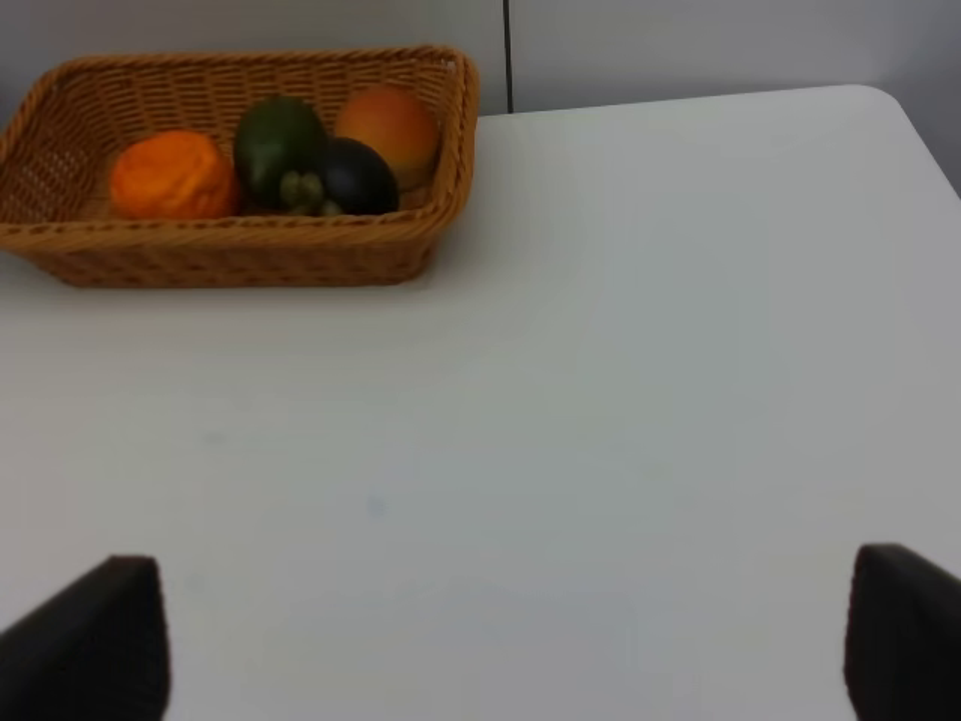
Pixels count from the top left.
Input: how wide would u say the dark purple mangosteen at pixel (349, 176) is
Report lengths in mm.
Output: It's about 42 millimetres across.
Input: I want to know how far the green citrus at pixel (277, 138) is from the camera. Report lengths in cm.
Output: The green citrus at pixel (277, 138) sits about 55.8 centimetres away.
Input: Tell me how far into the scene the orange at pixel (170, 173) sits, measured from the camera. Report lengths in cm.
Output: It's 53.7 centimetres away.
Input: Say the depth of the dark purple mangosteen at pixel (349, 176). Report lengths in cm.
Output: It's about 51.9 centimetres away.
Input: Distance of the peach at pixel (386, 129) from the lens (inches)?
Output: The peach at pixel (386, 129) sits about 22.5 inches away.
